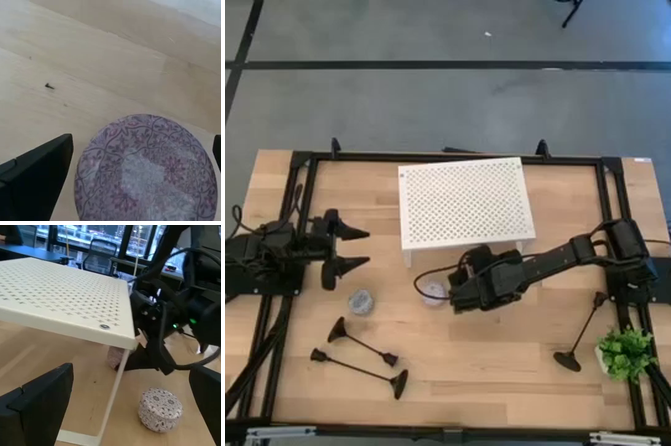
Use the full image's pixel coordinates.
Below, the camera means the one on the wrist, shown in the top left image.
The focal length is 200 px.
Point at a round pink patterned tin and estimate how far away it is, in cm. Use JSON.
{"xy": [146, 166], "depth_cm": 8.5}
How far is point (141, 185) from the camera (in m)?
0.082
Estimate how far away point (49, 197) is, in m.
0.083
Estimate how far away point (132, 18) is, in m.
0.167
